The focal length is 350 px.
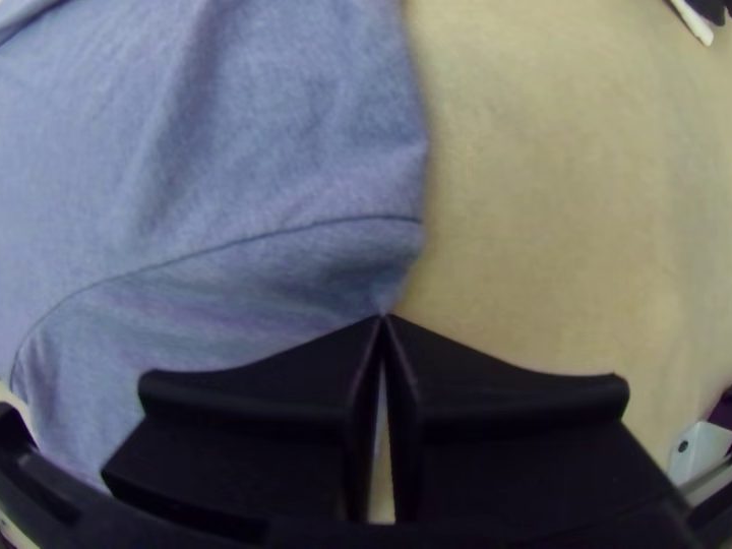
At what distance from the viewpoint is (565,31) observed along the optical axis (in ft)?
0.385

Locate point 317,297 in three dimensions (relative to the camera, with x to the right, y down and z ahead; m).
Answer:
(-0.016, 0.008, 0.115)

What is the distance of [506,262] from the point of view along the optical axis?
119mm

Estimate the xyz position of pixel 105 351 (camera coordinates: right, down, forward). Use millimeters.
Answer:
(-113, 37, 118)

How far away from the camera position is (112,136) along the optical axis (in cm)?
11.7

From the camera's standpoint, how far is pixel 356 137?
11.3cm

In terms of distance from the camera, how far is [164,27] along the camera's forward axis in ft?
0.382

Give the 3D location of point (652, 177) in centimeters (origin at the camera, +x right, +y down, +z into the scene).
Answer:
(13.4, -4.1, 11.8)

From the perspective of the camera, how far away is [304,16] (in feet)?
0.381

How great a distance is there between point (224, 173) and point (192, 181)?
0.014 m

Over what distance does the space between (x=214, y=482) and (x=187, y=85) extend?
0.144m

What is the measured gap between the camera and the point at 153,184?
114mm

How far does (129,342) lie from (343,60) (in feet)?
0.459

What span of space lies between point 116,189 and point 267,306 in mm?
85

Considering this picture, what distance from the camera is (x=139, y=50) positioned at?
117 millimetres

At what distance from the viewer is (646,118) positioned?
4.65 inches

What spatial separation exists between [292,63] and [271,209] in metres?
0.059

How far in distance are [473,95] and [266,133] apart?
0.080 meters
